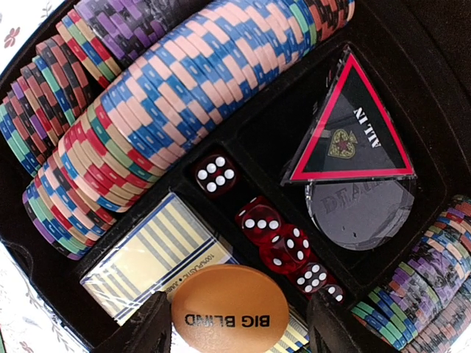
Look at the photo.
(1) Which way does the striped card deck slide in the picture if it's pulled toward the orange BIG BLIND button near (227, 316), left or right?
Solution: right
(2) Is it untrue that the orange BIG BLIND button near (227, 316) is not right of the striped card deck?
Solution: yes
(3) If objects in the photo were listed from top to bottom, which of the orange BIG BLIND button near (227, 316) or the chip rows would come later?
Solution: the orange BIG BLIND button
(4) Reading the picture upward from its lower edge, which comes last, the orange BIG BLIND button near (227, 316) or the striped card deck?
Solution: the striped card deck
